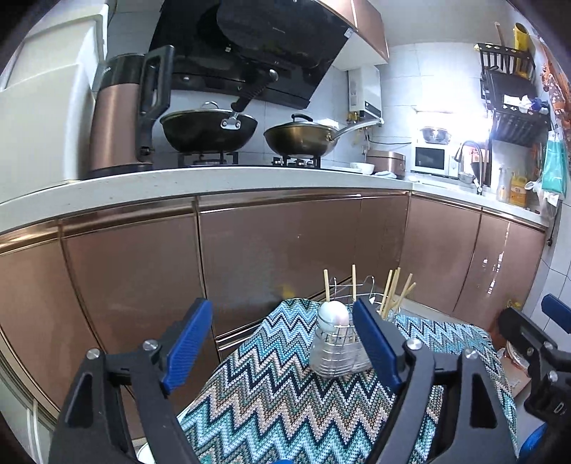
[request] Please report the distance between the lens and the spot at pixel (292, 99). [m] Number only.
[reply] 1.010
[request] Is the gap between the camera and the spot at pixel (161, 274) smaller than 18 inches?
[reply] yes
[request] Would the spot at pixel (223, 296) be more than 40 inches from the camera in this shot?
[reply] no
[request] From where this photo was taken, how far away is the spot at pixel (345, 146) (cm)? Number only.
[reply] 148.2
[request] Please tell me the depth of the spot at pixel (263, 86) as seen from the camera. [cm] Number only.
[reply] 40.6
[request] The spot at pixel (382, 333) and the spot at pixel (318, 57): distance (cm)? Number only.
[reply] 114.6
